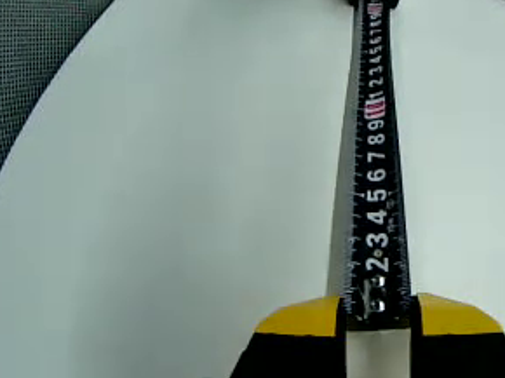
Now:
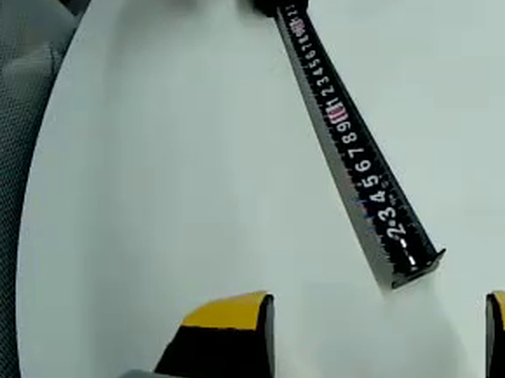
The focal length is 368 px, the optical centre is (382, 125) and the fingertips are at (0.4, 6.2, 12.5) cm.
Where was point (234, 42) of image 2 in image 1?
[308, 17]
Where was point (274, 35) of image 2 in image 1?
[349, 17]
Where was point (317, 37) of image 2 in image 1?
[390, 30]
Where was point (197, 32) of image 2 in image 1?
out of view
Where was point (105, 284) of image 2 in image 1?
[78, 221]
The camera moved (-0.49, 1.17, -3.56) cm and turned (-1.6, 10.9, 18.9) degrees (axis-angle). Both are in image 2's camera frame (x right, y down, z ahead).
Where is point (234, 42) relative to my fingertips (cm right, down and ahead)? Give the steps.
In image 1: (308, 17)
Lens distortion: too large to triangulate
Depth ~ 27.2 cm
Right of the camera ~ -11.8 cm
Down from the camera ~ -6.6 cm
Offset = (right, down, depth) - fingertips = (-11.8, -6.6, 27.2) - (0.4, 6.2, 12.5) = (-12.2, -12.8, 14.7) cm
Between the fingers? no
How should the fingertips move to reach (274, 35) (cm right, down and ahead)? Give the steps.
In image 1: (349, 17)
Lens distortion: too large to triangulate
Depth ~ 27.9 cm
Right of the camera ~ -8.6 cm
Down from the camera ~ -7.2 cm
Offset = (right, down, depth) - fingertips = (-8.6, -7.2, 27.9) - (0.4, 6.2, 12.5) = (-9.0, -13.4, 15.4) cm
Between the fingers? no
